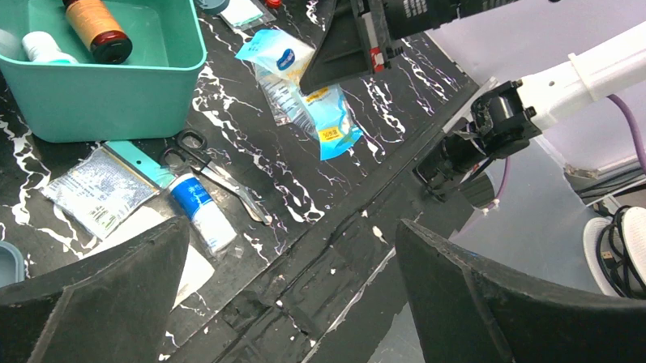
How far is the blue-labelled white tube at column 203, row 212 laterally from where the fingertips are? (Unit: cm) 9.2 left
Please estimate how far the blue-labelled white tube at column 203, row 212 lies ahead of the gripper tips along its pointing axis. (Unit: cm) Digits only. 12.1
